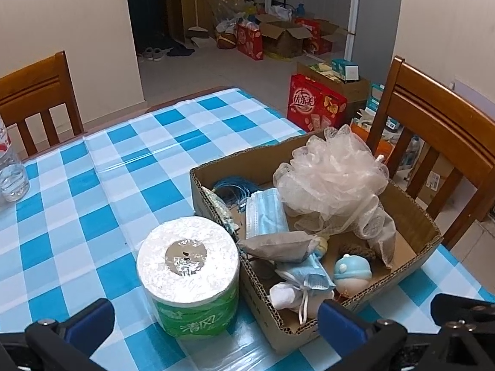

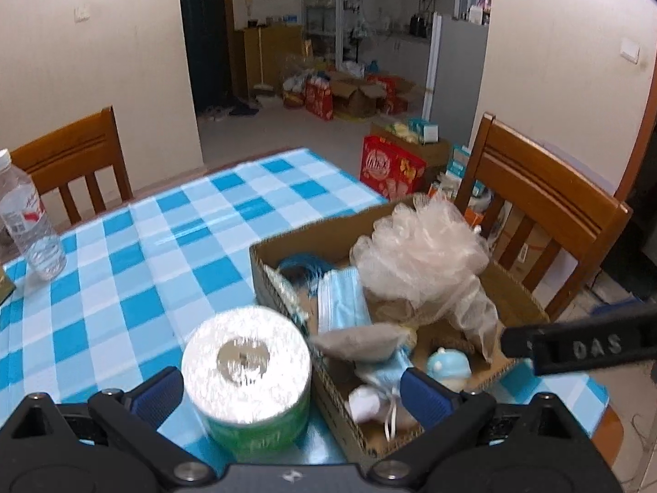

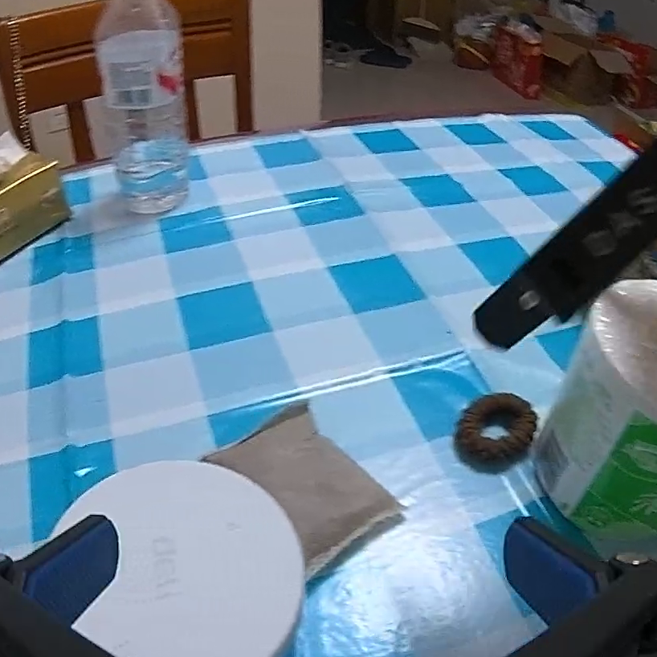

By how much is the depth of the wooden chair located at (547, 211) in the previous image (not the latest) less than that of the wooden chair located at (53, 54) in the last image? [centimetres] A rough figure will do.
18 centimeters
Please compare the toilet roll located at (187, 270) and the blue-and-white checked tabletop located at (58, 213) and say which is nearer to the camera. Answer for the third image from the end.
The toilet roll
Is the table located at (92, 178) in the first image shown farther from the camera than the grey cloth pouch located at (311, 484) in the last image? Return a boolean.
True
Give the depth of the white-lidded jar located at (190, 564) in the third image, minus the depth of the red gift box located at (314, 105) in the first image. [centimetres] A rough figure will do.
-156 centimeters
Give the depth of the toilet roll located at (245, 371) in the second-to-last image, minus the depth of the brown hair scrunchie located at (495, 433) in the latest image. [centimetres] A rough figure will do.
-9 centimeters
